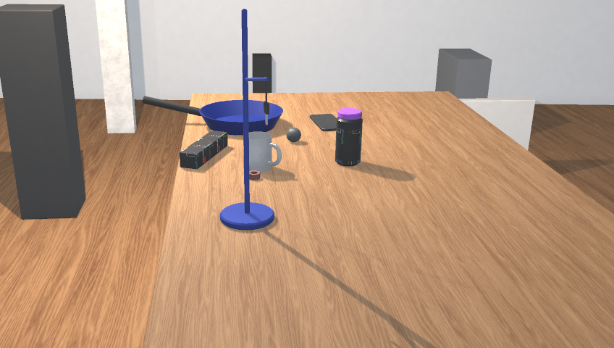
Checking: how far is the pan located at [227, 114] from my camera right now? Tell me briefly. The camera is 1.95 m from the pan located at [227, 114].
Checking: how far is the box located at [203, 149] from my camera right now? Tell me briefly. The camera is 1.56 m from the box located at [203, 149].
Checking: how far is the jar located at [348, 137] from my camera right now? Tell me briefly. The camera is 1.54 m from the jar located at [348, 137].
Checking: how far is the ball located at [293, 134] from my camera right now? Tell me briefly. The camera is 1.72 m from the ball located at [293, 134].
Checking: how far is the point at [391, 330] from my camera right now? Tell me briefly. The camera is 0.94 m from the point at [391, 330].
